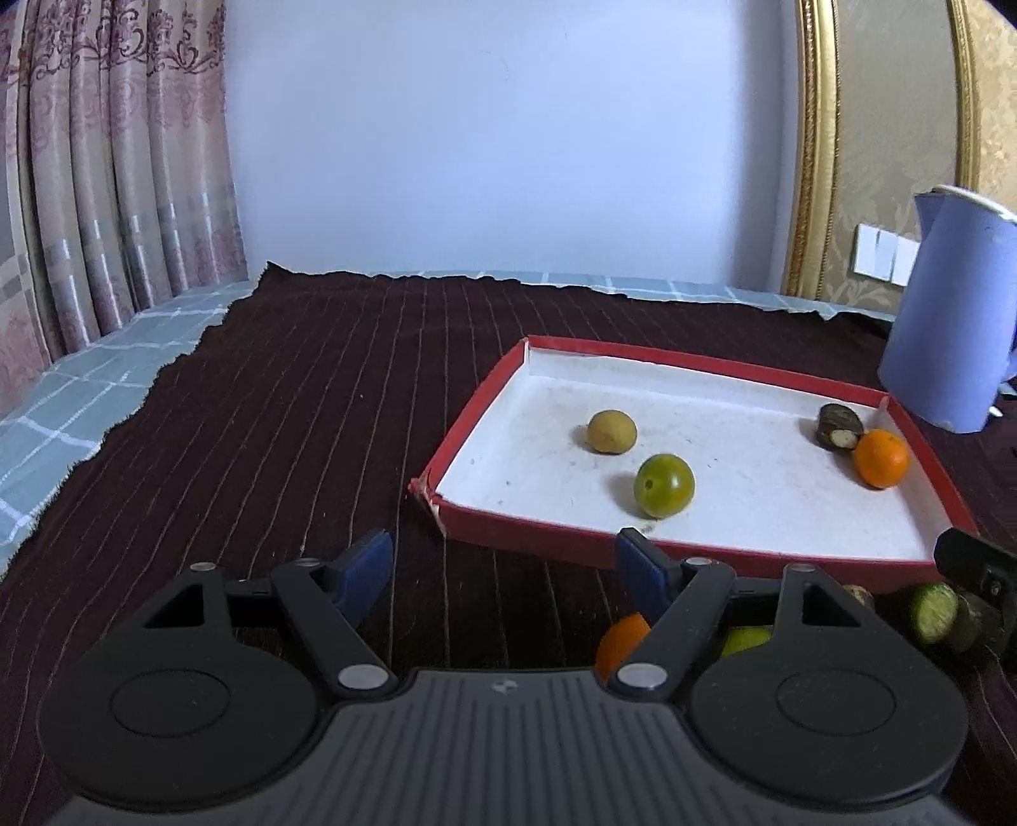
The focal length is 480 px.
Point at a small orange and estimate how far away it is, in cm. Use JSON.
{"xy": [881, 454], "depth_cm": 24.3}
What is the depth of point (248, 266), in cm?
104.8
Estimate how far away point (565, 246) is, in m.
0.87
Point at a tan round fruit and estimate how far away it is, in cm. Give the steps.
Pixel: (609, 431)
Endpoints: (586, 432), (637, 432)
Size in pixels = 637 - 586 = 51 px
Actual size ≈ 3.2 cm
Depth = focal length * actual size / size in pixels = 480 * 3.2 / 51 = 30.1 cm
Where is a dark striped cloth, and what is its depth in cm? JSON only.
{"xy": [280, 440], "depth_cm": 31.2}
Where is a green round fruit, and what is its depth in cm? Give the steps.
Pixel: (665, 483)
Endpoints: (641, 507), (686, 463)
Size in pixels = sqrt((686 - 641)^2 + (507 - 463)^2) = 63 px
Actual size ≈ 3.3 cm
Depth = focal length * actual size / size in pixels = 480 * 3.3 / 63 = 25.1 cm
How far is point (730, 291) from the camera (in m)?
0.62
